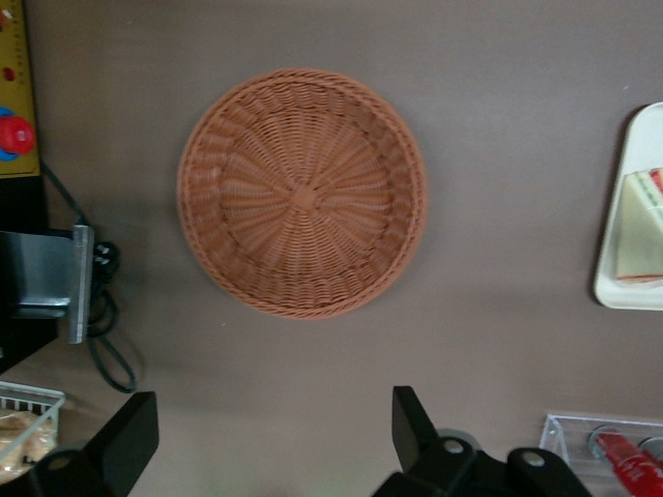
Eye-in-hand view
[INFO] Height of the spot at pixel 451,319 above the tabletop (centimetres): 0.0
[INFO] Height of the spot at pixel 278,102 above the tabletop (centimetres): 2.8
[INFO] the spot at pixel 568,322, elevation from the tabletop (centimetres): 0.0
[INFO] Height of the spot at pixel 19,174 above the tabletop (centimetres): 5.0
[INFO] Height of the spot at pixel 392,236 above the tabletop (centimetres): 3.3
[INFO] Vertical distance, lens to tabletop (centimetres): 52.5
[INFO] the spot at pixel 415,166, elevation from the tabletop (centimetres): 6.0
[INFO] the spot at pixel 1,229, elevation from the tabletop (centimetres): 9.1
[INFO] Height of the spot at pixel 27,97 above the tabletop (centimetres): 2.1
